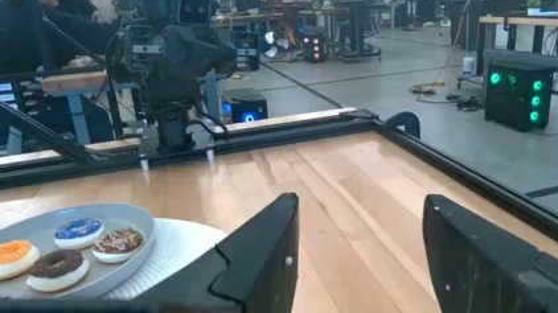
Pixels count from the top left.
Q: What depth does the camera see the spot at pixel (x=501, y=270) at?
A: Around 0.064 meters
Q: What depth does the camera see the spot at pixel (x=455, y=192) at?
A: Around 0.538 meters
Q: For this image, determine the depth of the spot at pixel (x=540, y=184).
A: Around 2.267 meters
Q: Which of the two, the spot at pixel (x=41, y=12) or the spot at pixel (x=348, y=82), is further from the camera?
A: The spot at pixel (x=348, y=82)
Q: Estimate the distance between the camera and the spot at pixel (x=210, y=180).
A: Around 0.654 meters
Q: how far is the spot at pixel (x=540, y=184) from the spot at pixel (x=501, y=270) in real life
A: Around 2.622 meters
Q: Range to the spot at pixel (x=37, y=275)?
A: Around 0.421 meters
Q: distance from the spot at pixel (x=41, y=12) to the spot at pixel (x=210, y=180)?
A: Around 1.533 meters
